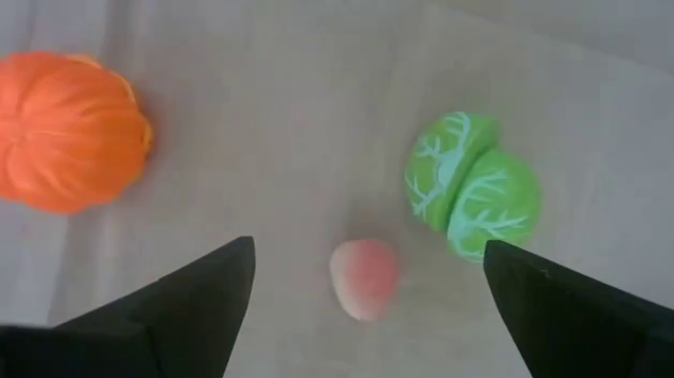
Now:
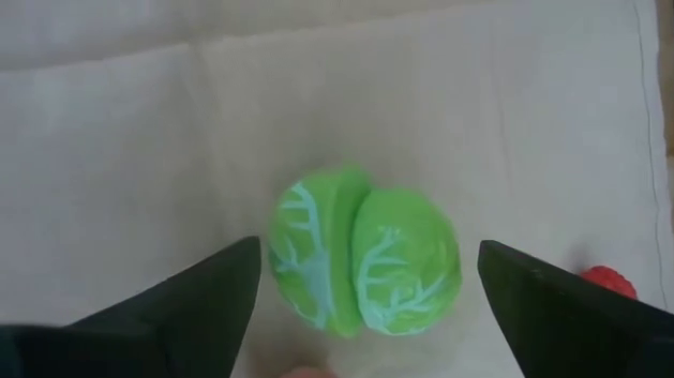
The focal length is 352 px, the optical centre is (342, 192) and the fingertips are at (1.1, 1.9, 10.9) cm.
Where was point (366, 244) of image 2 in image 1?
[482, 172]
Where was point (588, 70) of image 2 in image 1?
out of view
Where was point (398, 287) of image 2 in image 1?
[488, 209]
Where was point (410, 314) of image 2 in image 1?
[485, 234]
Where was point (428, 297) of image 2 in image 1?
[505, 226]
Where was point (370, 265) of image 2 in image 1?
[477, 186]
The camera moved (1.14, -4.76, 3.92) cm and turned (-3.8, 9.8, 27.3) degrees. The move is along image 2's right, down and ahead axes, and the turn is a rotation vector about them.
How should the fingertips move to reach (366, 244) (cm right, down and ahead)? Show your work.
Match in image 1: (482, 172)
Lens distortion: small
With the camera's turn undone = (482, 172) rotated by (3.8, -9.8, -27.3) degrees = (391, 105)
Parallax in y = 105 - 244 = -139 px
Pixels from centre = 105 - 192 = -87 px
Depth = (focal length * move down - pixels from centre * move ahead) / parallax = (352 * (-4.76) - (-87) * 3.92) / (-139) = (-1675.52 - (-341.04)) / (-139) = -1334.48 / (-139) = 9.6 cm
Right of the camera = (x - centre x) * depth / focal length = (366 - 342) * 9.6 / 352 = 0.7 cm
Down from the camera = (y - centre y) * depth / focal length = (244 - 192) * 9.6 / 352 = 1.4 cm
Offset = (right, down, depth) - fingertips = (0.7, 1.4, 9.6) - (1.1, 1.9, 10.9) = (-0.4, -0.5, -1.3) cm
Is that point where the fingertips would close? yes
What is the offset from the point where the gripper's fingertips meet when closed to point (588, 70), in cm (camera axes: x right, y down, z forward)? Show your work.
Match in image 1: out of view, so can't triangulate
Estimated depth: about 16.9 cm
Right of the camera: about 12.0 cm
Down from the camera: about -6.0 cm
Offset = (right, down, depth) - fingertips = (12.0, -6.0, 16.9) - (1.1, 1.9, 10.9) = (10.9, -7.9, 6.0) cm
Is that point where the fingertips would close? no
